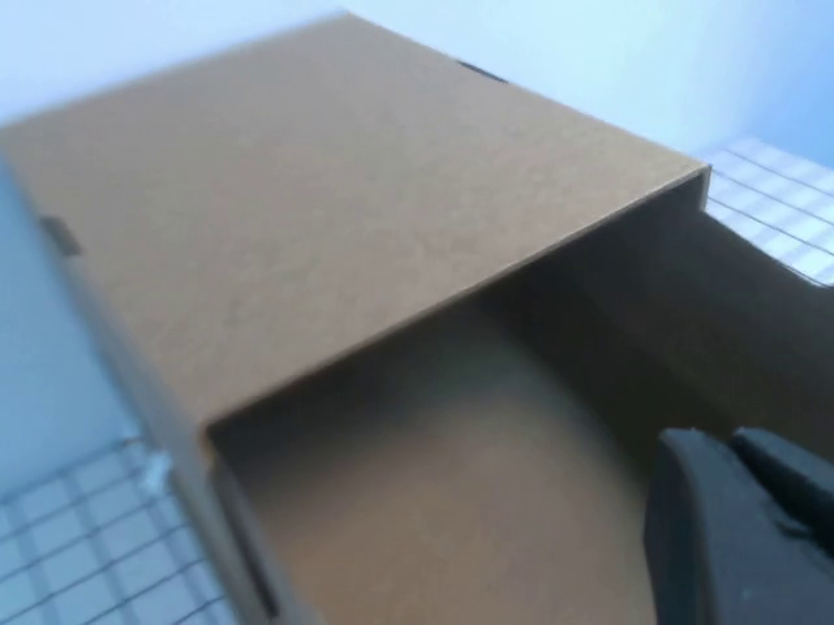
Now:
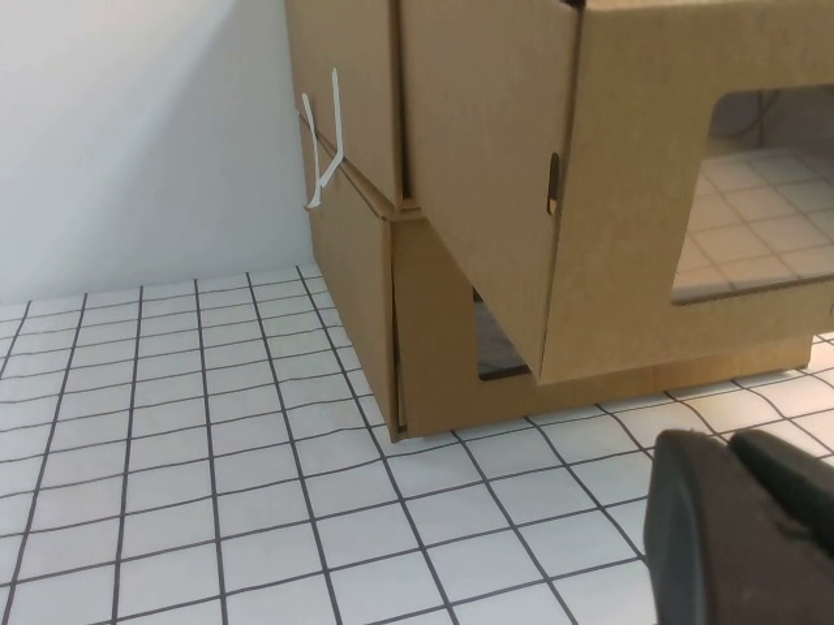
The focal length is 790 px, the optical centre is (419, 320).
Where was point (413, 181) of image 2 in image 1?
out of view
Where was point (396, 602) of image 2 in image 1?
out of view
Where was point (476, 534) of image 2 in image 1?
out of view
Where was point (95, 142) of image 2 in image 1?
out of view
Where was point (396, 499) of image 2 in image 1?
out of view
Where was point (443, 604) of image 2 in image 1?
out of view
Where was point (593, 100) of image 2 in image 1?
out of view
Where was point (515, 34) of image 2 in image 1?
out of view
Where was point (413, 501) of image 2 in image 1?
out of view
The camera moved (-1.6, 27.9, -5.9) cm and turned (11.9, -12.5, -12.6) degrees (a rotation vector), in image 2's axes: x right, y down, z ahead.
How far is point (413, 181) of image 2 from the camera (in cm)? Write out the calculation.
Match in image 1: out of view, so can't triangulate
Depth by eye ≈ 38.6 cm
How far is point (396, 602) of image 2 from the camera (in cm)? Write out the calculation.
Match in image 1: out of view, so can't triangulate
Depth by eye ≈ 35.8 cm
